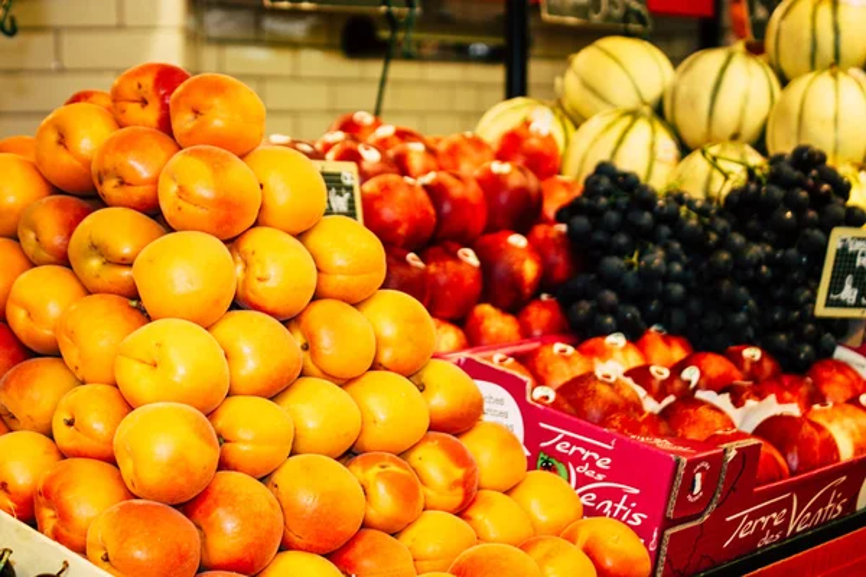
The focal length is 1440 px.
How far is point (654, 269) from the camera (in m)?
1.209
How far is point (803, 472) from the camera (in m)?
1.060
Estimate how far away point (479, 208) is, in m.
1.241
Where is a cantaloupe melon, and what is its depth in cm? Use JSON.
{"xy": [624, 146], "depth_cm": 141.4}
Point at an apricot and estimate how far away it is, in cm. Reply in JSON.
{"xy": [172, 365], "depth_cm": 79.8}
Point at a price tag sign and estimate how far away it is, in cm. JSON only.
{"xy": [341, 188], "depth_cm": 105.1}
